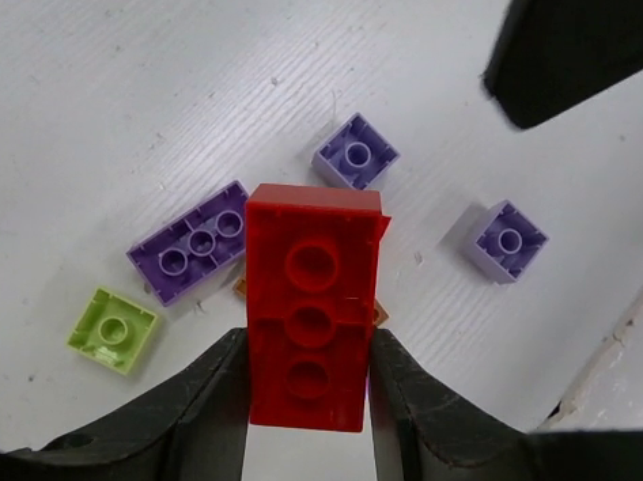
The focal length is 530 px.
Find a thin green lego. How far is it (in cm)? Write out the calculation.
Location: (114, 328)
Opposite edges: (81, 315), (143, 346)
Size in the image = sqrt((143 - 81)^2 + (346 - 315)^2) = 69 px
Physical size ≈ 3.1 cm
Distance = focal length * physical size / size in the image = 530 * 3.1 / 69 = 23.8 cm
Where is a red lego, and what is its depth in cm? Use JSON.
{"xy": [314, 237], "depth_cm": 12.4}
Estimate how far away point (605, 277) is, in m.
0.310
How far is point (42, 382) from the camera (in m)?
0.258
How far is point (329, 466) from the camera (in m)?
0.276
